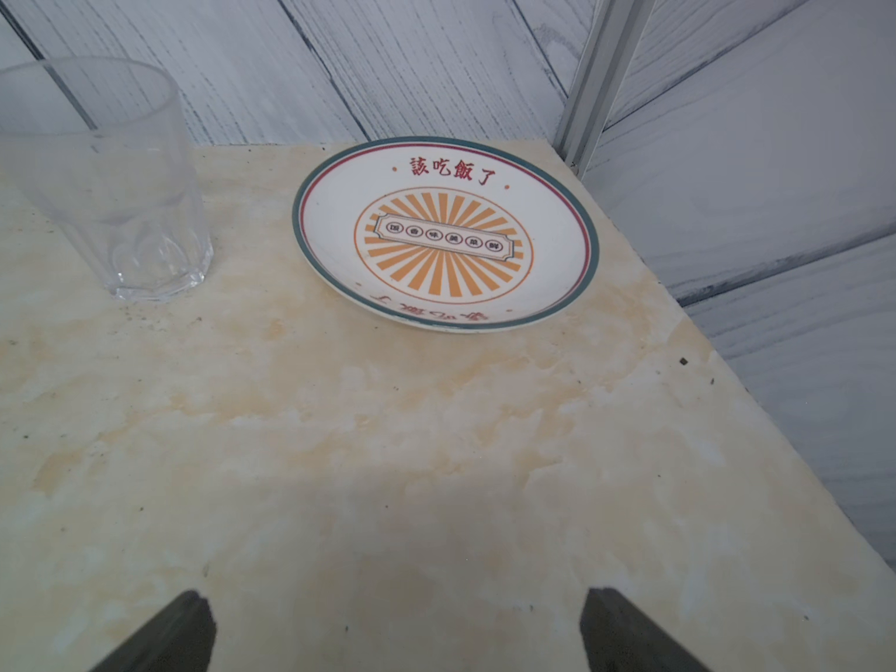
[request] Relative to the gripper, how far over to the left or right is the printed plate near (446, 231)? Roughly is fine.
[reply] right by 3 cm
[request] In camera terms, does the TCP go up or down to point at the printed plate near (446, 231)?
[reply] up
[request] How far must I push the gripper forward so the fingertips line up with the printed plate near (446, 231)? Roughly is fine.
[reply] about 22 cm
